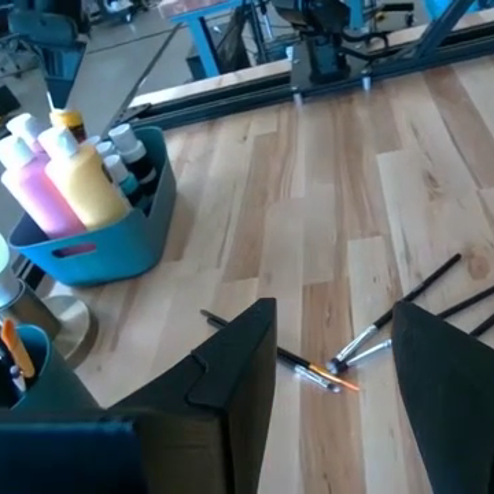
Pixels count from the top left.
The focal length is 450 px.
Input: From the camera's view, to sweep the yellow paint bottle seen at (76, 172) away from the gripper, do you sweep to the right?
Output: no
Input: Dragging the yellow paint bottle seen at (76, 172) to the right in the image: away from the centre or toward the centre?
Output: toward the centre
